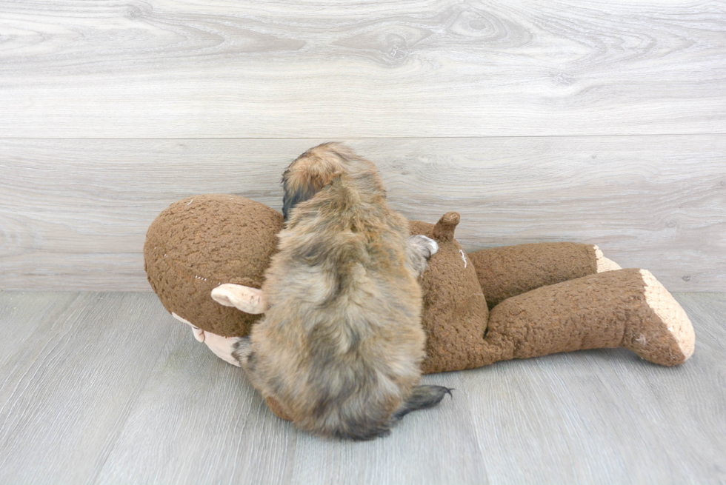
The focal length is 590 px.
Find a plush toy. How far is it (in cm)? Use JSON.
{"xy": [451, 287], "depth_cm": 59.4}
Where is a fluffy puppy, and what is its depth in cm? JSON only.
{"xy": [341, 303], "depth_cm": 48.9}
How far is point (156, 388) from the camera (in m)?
0.586
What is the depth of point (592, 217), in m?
0.706
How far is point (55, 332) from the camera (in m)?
0.674
